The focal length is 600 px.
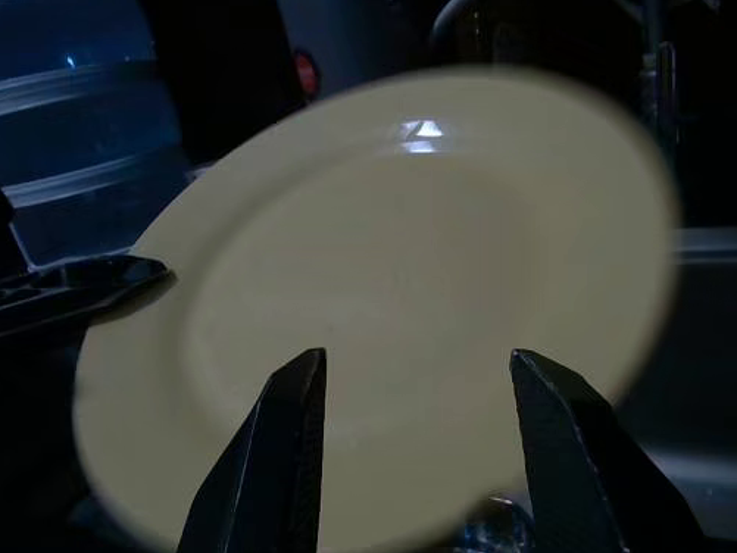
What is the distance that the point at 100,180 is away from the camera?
2.182ft

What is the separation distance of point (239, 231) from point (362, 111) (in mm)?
75

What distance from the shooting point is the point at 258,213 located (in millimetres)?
257

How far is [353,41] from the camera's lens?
511mm

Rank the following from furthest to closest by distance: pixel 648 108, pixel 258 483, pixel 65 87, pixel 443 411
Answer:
pixel 65 87, pixel 648 108, pixel 443 411, pixel 258 483

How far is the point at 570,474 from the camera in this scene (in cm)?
8.1

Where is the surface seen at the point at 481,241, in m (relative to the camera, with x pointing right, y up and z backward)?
(0.039, 0.012, -0.203)

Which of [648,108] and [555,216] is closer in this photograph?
[555,216]

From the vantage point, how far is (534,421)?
0.098 m

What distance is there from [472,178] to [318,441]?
15.2 centimetres

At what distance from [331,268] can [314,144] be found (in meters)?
0.066

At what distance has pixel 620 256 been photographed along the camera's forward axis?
0.167 metres

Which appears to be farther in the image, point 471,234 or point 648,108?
point 648,108

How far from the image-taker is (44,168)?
0.664 meters

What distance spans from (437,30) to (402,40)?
0.105 feet

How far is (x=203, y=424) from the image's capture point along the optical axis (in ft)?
0.655

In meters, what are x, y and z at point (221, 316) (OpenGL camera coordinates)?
(-0.057, -0.015, -0.230)

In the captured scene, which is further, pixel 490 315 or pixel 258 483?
pixel 490 315

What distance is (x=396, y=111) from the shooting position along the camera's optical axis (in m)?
0.251

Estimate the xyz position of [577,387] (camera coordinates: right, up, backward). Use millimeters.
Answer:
(32, -17, -90)

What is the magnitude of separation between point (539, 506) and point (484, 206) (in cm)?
13.6

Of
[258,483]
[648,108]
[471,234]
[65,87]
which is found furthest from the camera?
[65,87]
